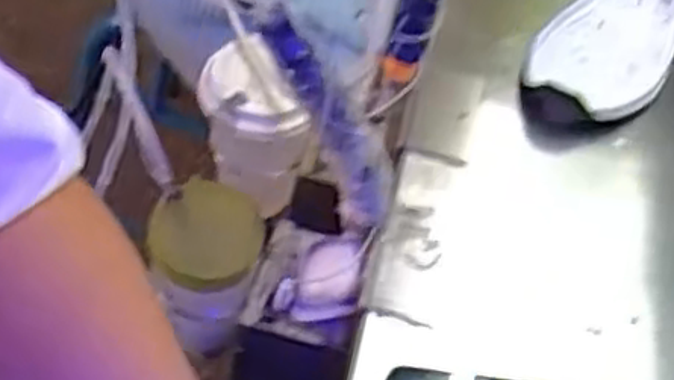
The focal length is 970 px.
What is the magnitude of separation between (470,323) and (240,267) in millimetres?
160

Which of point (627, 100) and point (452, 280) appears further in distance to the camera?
point (627, 100)

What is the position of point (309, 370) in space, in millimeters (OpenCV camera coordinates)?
(-18, 120, 643)

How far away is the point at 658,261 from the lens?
25.51 inches

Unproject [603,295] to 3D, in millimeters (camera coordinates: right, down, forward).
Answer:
(174, 69, 626)

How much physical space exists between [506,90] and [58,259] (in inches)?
18.22

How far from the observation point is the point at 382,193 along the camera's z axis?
0.628 meters

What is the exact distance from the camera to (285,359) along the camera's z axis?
25.42 inches

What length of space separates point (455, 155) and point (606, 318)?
6.26 inches

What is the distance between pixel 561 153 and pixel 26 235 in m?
0.465

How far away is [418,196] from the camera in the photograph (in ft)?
2.198

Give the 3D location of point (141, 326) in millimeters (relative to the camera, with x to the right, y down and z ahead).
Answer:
(-69, 49, 345)

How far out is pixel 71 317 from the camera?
0.337 m

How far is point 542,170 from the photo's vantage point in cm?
70.1

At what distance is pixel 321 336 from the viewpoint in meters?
0.639

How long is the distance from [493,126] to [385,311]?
7.63 inches

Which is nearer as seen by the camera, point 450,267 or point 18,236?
point 18,236

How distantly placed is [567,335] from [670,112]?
24.8 cm

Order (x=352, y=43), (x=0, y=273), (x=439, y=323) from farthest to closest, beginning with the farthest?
(x=352, y=43), (x=439, y=323), (x=0, y=273)

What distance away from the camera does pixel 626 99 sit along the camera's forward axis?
0.762 meters

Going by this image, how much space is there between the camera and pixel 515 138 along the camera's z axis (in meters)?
0.722

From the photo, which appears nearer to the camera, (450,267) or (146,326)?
(146,326)

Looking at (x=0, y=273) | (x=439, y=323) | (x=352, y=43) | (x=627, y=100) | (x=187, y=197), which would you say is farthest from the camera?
(x=352, y=43)
